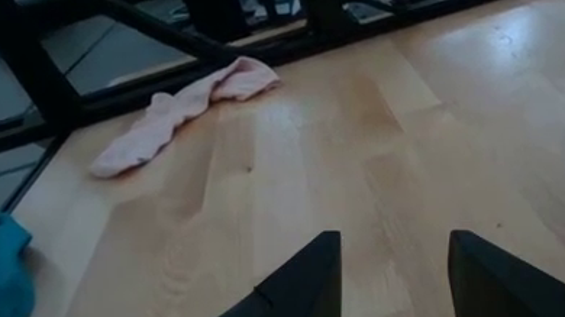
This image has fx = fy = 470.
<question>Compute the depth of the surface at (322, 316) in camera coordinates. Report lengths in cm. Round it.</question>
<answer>8 cm</answer>
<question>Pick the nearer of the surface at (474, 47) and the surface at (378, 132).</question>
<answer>the surface at (378, 132)</answer>
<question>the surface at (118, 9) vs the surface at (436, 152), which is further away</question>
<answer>the surface at (118, 9)</answer>
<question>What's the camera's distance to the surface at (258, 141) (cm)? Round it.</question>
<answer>45 cm</answer>
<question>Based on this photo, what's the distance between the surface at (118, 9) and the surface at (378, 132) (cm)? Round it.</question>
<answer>37 cm</answer>
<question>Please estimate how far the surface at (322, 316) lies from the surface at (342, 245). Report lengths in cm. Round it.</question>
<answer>22 cm</answer>
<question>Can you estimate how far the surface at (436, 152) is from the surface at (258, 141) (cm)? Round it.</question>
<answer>17 cm</answer>
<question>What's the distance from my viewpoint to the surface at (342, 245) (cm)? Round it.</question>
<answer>29 cm</answer>
